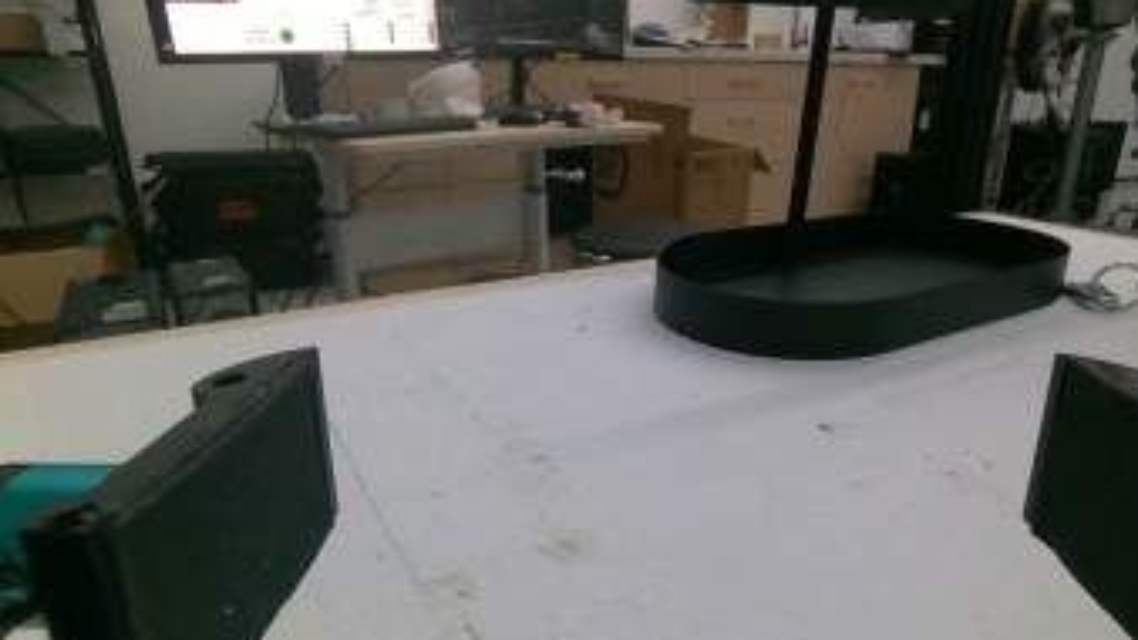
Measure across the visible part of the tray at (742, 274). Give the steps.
Physical span ≈ 25.9 cm
Opposite edges: (654, 306), (1066, 264)
Apparent span = sqrt((1066 - 654)^2 + (306 - 264)^2) = 414 px
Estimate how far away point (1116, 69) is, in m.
3.062
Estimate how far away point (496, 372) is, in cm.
37.2
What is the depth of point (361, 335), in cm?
42.4
